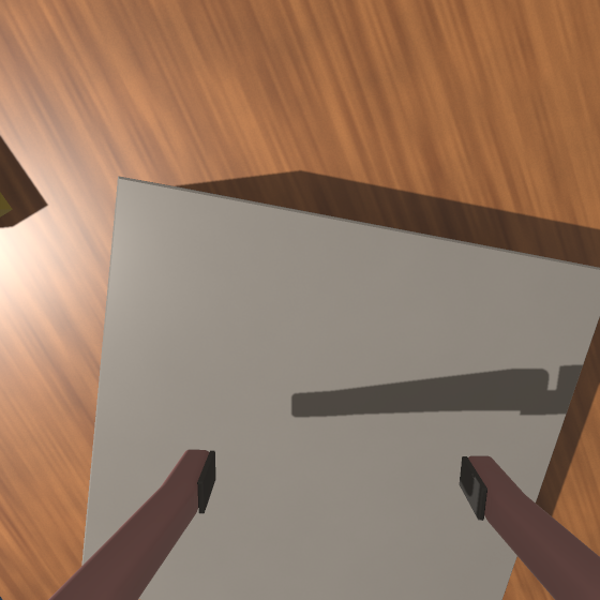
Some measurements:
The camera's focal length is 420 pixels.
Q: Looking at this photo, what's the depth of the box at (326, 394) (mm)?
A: 165
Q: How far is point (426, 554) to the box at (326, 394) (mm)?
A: 87
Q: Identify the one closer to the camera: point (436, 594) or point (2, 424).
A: point (436, 594)
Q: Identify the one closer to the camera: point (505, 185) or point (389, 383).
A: point (389, 383)
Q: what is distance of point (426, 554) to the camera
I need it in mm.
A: 183
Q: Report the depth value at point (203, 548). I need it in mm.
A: 178
